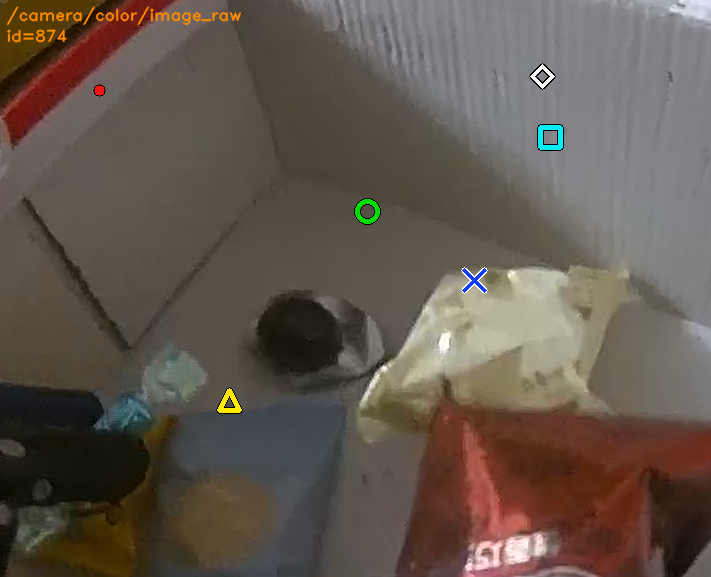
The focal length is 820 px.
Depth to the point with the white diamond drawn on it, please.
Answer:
approx. 216mm
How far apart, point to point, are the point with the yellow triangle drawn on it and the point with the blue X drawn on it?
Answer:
approx. 98mm
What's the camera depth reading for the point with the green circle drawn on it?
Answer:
approx. 307mm
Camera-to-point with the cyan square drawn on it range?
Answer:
approx. 230mm
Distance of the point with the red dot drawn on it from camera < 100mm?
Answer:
no
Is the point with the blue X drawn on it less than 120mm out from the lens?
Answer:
no
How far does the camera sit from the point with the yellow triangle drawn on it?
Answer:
approx. 273mm
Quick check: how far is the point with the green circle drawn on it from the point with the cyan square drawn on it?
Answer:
approx. 93mm
